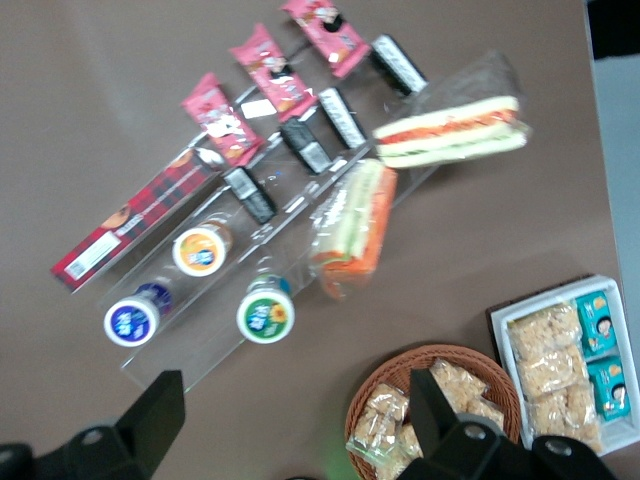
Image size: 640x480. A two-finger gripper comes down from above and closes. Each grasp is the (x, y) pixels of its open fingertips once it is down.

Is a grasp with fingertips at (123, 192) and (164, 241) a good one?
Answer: Yes

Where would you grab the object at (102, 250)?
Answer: [[122, 201], [158, 239]]

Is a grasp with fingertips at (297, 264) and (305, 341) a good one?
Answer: No

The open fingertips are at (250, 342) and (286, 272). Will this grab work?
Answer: Yes

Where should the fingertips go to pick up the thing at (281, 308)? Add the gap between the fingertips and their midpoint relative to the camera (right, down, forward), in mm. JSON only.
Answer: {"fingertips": [[231, 301], [301, 312]], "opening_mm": 76, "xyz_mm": [-61, 71, 413]}

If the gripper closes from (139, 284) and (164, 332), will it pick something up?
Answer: Yes

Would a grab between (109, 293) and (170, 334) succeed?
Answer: Yes

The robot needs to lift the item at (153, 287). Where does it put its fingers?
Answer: [[115, 292], [162, 336]]

